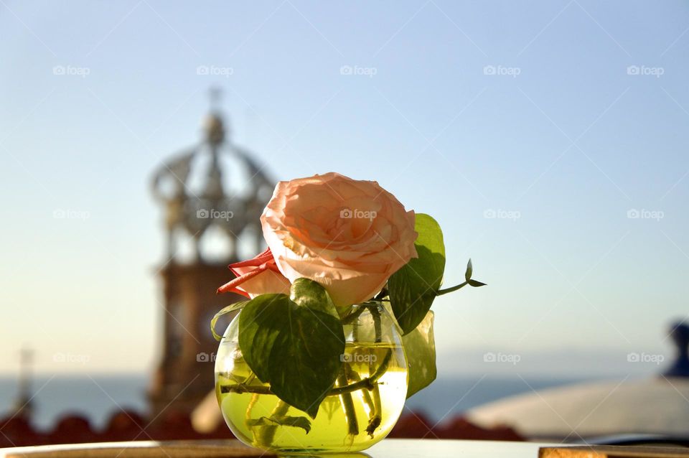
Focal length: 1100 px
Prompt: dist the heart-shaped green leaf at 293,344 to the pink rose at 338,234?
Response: 6.2 centimetres

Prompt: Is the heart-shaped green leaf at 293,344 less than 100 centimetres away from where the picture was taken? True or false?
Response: true

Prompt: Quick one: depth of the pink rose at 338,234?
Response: 57.2 centimetres

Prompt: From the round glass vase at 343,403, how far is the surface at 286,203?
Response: 11.3 centimetres

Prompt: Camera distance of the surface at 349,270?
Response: 56.3 centimetres

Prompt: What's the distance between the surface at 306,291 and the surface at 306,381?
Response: 4.7 centimetres

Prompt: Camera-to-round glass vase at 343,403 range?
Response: 59.1 centimetres

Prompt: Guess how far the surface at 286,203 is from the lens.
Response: 57.4 centimetres

